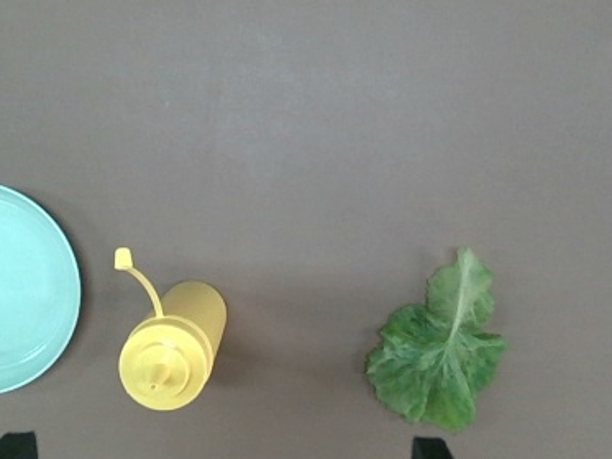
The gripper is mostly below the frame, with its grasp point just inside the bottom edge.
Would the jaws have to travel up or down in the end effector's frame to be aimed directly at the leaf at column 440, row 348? down
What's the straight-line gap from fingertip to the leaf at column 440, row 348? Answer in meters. 0.449
